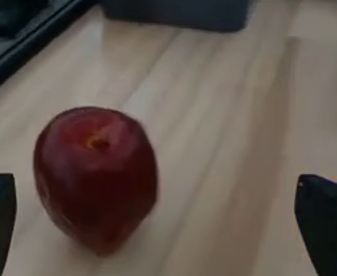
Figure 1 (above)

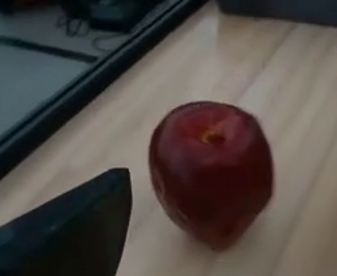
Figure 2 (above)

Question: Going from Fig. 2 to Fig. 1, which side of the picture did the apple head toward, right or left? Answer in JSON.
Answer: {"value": "left"}

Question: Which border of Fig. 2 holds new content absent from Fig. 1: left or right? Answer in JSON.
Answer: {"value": "left"}

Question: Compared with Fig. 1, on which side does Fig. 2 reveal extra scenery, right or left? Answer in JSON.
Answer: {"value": "left"}

